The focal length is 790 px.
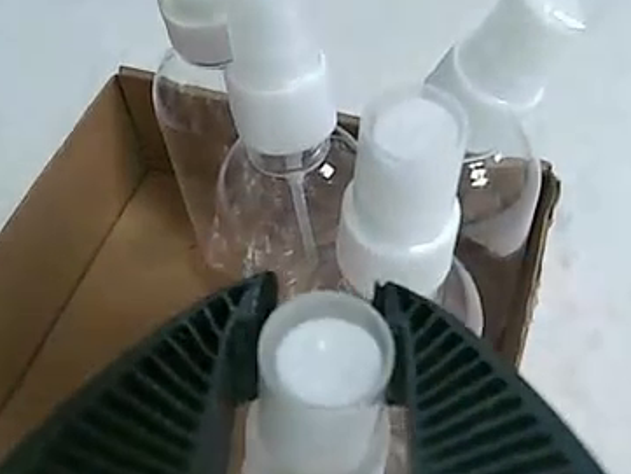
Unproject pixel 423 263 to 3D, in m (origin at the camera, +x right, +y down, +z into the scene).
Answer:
(0.020, 0.005, 0.149)

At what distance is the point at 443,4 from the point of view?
36.8 centimetres

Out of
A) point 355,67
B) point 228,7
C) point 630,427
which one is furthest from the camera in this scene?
point 355,67

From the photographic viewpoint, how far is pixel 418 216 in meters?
0.138

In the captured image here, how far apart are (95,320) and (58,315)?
14 millimetres

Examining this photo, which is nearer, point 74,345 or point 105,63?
point 74,345

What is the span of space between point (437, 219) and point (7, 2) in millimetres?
339

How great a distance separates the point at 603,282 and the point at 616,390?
0.130 feet

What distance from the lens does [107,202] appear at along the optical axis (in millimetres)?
296

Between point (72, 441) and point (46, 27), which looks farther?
point (46, 27)

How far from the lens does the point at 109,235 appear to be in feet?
1.005

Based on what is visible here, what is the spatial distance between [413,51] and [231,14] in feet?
0.698

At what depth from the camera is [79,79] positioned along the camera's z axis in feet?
1.197

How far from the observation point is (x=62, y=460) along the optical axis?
9.1 cm

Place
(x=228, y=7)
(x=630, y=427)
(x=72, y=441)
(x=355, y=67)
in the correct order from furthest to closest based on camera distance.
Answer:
(x=355, y=67)
(x=630, y=427)
(x=228, y=7)
(x=72, y=441)

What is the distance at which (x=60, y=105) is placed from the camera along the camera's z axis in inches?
14.04

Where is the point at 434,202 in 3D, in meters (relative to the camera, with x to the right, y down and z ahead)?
(0.020, -0.006, 0.136)

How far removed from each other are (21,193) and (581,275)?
224 millimetres

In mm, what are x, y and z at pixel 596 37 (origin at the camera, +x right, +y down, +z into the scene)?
(124, -88, 346)

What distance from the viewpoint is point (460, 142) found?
129mm

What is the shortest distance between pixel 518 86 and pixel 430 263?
4.1cm

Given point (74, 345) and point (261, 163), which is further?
point (74, 345)

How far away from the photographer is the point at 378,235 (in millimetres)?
145
